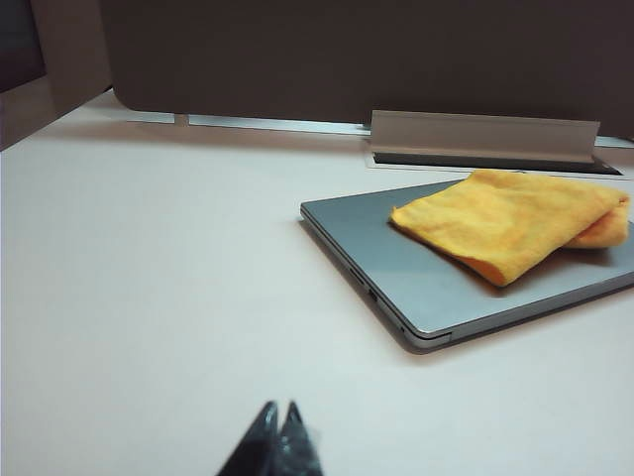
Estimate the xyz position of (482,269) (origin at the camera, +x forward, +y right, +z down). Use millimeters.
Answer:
(375, 131, 25)

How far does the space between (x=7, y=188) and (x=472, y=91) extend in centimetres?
67.4

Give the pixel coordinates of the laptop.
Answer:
(416, 272)

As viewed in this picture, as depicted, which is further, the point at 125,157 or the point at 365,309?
the point at 125,157

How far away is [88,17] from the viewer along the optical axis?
120.0cm

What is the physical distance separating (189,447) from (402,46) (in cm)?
64.0

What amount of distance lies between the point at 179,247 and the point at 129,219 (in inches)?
3.39

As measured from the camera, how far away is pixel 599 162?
73.5 centimetres

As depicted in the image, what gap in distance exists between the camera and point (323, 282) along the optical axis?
403 mm

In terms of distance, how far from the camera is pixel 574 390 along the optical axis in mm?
308

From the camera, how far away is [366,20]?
0.68 m

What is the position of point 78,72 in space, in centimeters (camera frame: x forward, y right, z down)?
(127.3, -69.5, -46.8)

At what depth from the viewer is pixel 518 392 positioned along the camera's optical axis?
304 mm

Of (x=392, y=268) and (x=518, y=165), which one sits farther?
(x=518, y=165)

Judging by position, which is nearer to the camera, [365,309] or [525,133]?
[365,309]

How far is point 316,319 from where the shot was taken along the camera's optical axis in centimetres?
35.9

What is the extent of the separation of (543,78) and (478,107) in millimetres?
104

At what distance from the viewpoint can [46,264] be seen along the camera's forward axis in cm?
40.7
